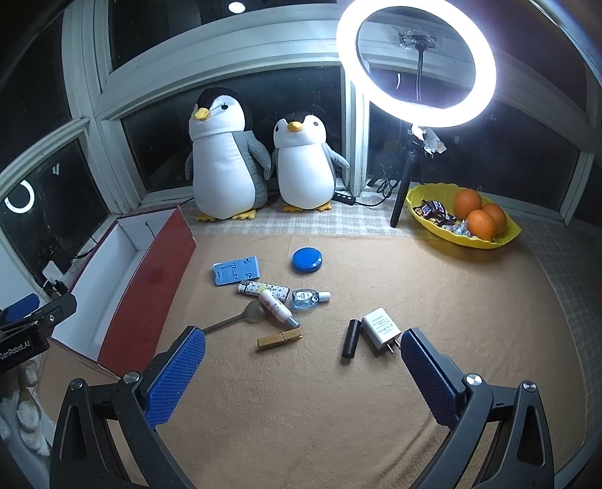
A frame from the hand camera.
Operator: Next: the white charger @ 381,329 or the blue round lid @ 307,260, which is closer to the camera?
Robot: white charger
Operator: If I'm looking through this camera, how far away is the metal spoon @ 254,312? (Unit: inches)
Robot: 13
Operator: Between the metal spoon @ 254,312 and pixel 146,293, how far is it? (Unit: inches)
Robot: 7
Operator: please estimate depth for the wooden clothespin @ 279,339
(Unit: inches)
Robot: 12
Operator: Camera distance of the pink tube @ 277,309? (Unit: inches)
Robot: 12
